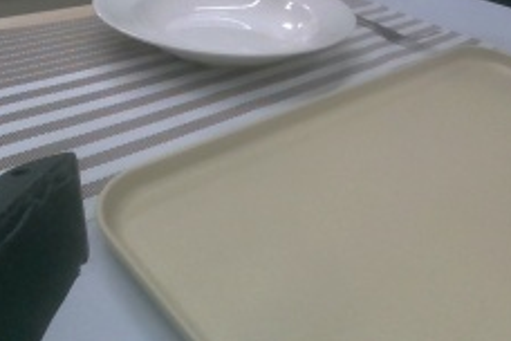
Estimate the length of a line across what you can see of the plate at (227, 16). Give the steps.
True span ≈ 20.3 cm
Edges: (99, 16), (352, 16)
Apparent span = 352 - 99 = 253 px
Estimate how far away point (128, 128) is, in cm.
29.5
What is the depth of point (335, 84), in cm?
37.4
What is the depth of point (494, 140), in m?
0.32
